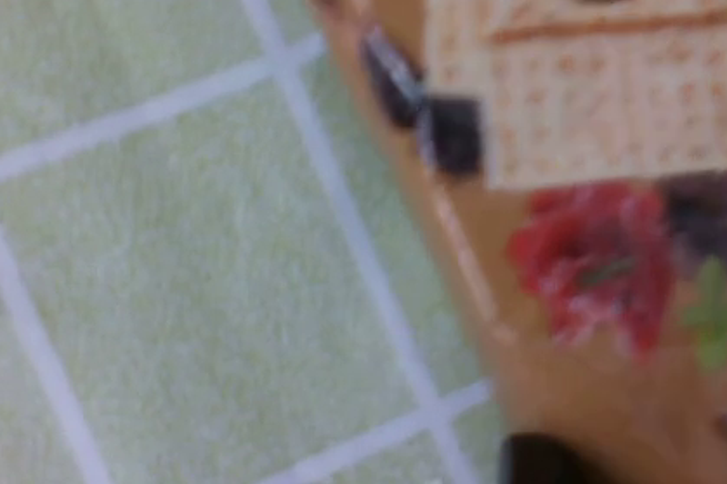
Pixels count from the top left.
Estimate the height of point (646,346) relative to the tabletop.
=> around 0.019 m
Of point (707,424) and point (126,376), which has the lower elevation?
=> point (126,376)
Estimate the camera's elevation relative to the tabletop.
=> around 0.130 m
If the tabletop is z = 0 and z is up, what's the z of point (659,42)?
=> around 0.017 m
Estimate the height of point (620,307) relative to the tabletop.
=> around 0.019 m
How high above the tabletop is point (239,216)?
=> around 0.000 m
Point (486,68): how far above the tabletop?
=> around 0.018 m
